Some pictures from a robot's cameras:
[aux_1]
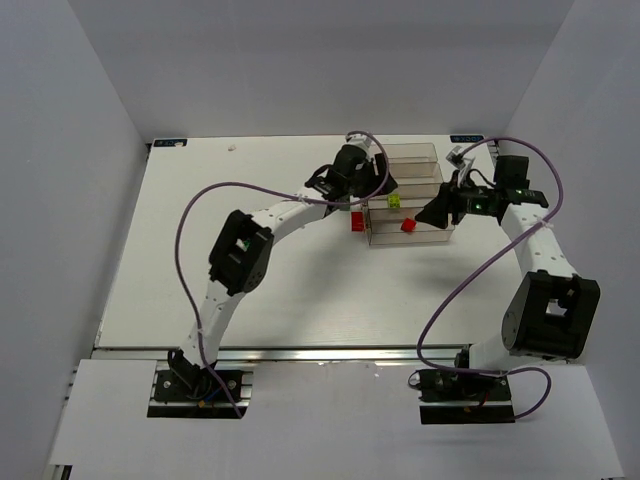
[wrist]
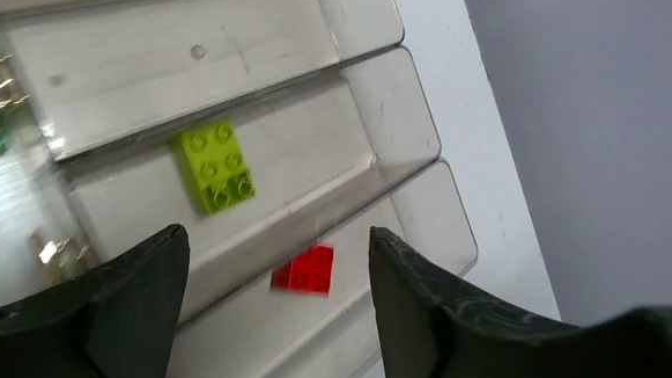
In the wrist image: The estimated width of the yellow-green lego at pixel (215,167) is 3.4cm.
